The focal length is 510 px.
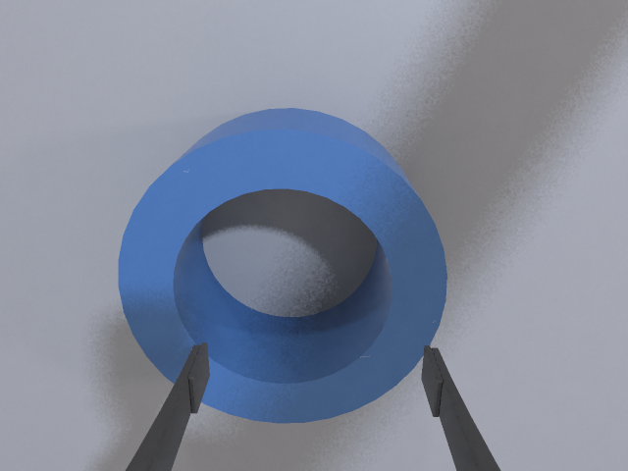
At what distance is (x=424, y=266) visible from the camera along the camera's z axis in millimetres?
172

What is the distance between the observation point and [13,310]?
0.234 m

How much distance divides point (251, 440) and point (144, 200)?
154mm

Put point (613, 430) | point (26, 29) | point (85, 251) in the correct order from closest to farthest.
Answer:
point (26, 29)
point (85, 251)
point (613, 430)

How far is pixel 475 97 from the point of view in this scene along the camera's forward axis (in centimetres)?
19.8

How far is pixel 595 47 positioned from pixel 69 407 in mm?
285

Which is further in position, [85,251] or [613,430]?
[613,430]

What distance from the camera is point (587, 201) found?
0.213m

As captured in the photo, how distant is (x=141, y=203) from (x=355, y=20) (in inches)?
4.02

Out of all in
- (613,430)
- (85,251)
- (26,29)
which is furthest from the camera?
(613,430)

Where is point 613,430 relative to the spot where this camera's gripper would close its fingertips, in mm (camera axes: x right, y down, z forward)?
(152, 61, 103)

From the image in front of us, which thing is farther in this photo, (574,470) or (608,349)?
(574,470)

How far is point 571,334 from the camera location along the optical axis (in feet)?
0.779

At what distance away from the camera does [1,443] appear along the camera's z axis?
0.863ft

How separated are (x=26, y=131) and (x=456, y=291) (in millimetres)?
194

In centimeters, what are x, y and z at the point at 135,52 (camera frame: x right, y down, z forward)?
(-6.8, -6.9, 19.2)

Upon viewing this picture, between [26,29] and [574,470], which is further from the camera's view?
[574,470]

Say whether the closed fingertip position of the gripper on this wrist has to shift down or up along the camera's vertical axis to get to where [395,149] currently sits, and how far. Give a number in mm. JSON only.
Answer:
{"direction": "up", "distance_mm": 73}

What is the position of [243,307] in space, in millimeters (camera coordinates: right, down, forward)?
(-32, 33, 230)

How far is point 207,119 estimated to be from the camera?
0.660 ft

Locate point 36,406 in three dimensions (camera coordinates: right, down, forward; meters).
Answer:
(-0.139, 0.086, 0.254)

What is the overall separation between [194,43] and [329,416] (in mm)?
151

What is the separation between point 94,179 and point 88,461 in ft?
0.513

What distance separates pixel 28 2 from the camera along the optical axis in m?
0.186

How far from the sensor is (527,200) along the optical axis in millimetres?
213

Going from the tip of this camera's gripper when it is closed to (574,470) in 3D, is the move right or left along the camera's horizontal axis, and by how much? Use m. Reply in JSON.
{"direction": "right", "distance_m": 0.138}

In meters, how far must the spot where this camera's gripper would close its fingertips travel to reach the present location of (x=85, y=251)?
0.125
